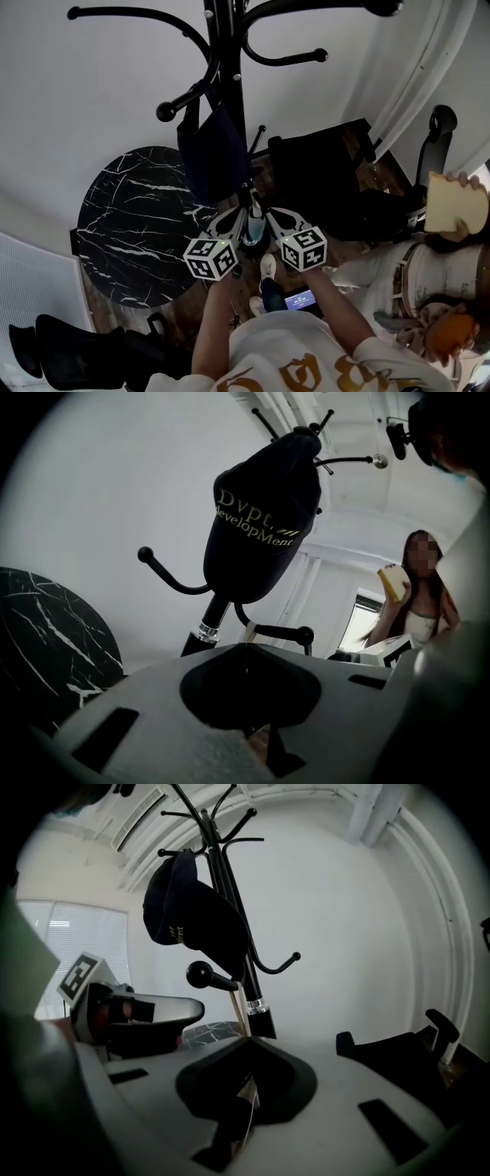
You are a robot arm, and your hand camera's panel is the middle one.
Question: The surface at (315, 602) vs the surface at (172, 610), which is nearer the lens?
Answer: surface at (172, 610)

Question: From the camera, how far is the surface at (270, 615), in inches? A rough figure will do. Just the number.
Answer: 59

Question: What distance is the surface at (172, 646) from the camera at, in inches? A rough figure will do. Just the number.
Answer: 30

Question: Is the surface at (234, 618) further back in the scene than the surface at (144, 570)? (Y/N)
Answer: Y

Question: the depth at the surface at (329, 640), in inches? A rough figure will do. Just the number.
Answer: 45

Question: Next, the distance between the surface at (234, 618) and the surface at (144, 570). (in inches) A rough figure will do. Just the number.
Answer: 39

